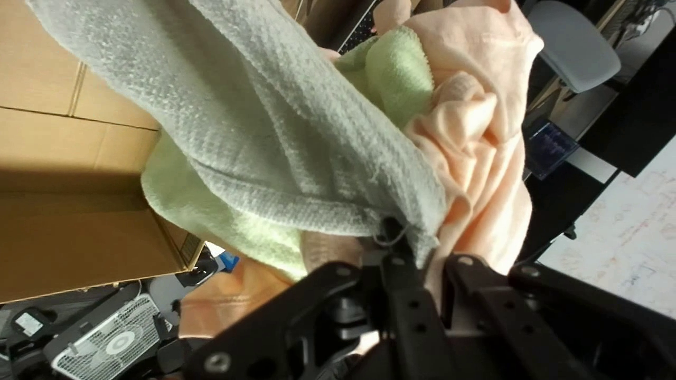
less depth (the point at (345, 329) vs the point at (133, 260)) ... The point at (345, 329)
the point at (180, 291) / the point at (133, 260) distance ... 947 mm
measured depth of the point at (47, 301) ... 1847 mm
